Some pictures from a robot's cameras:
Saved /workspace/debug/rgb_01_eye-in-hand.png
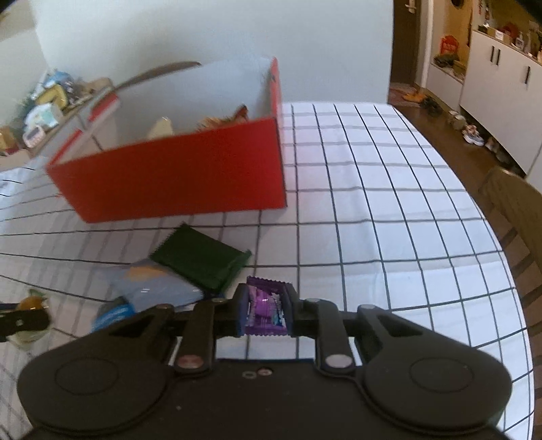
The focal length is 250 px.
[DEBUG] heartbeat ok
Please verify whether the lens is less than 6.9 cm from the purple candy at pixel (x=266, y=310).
No.
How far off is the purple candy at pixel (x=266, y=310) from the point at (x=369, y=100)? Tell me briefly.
About 121.1 cm, straight-line.
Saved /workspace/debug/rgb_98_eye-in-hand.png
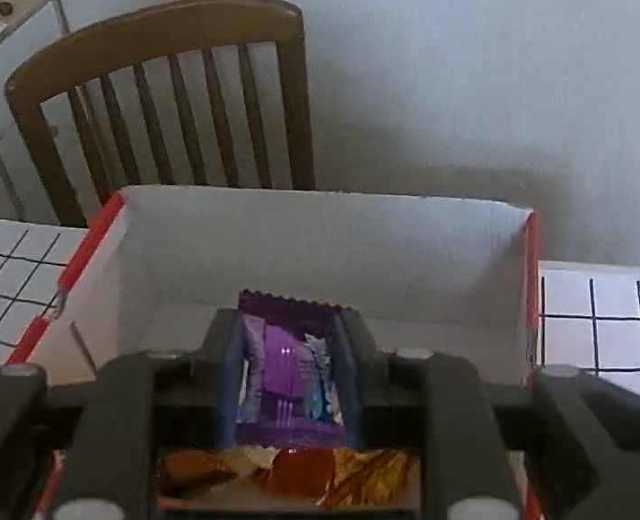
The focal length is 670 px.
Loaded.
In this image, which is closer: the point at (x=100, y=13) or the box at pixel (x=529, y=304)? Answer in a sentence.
The box at pixel (x=529, y=304) is the nearer one.
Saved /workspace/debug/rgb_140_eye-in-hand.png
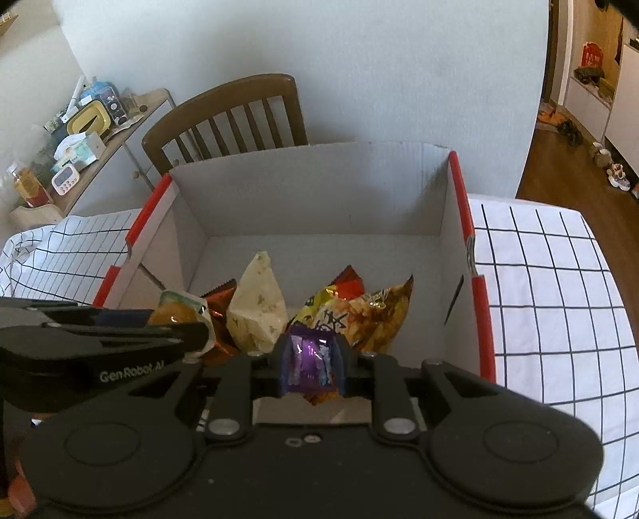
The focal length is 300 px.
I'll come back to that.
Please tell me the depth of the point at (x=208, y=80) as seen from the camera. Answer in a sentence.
That's 80.4 cm.
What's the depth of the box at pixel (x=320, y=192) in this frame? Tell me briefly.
Around 27.5 cm.
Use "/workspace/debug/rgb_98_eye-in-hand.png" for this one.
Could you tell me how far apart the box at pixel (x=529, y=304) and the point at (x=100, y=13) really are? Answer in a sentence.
It's about 104.9 cm.
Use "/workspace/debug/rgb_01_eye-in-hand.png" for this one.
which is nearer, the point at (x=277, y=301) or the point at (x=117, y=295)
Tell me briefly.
The point at (x=277, y=301).
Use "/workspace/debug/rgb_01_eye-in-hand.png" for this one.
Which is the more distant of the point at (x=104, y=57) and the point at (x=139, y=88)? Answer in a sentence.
I think the point at (x=104, y=57).
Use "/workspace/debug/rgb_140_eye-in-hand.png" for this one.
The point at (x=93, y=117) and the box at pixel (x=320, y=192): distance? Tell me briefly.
Estimated: 93.7 cm.
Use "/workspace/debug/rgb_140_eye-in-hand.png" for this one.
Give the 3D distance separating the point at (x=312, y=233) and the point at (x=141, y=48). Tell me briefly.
Somewhere around 100.1 cm.
